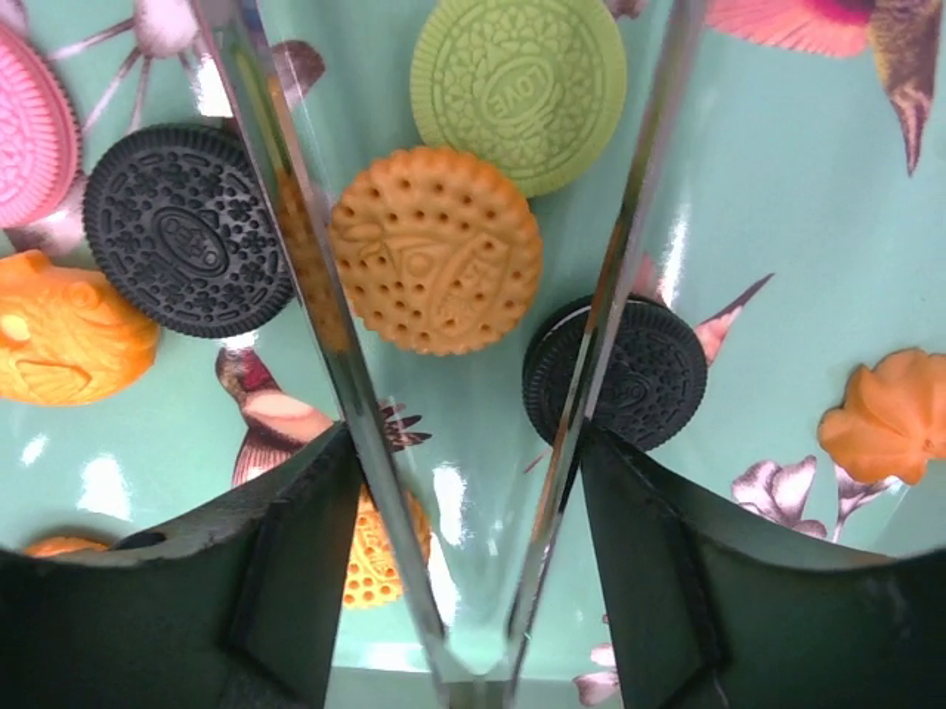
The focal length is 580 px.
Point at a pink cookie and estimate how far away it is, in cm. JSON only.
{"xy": [37, 118], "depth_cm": 11.6}
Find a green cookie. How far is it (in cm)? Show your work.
Position in the image: (518, 80)
Edges: (411, 98), (624, 98)
Size in the image = 624 - 411 = 213 px
Physical size: about 4.4 cm
Depth = focal length * physical size / size in the image = 580 * 4.4 / 213 = 12.0 cm
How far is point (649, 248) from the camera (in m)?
0.142
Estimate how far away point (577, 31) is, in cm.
11.3
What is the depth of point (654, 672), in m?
0.087
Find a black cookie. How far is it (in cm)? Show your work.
Position in the image: (182, 237)
Edges: (140, 130), (222, 338)
Size in the image = sqrt((222 - 140)^2 + (338 - 130)^2) = 224 px
Physical size: about 4.5 cm
Depth = focal length * physical size / size in the image = 580 * 4.5 / 224 = 11.7 cm
